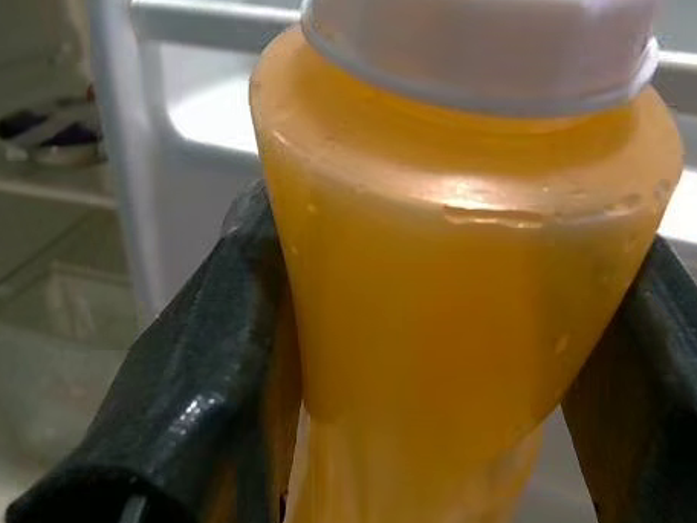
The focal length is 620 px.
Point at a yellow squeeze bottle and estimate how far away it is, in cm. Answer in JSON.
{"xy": [470, 149], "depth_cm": 5.6}
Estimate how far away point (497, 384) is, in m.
0.07
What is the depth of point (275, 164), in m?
0.06
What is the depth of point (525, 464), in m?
0.08
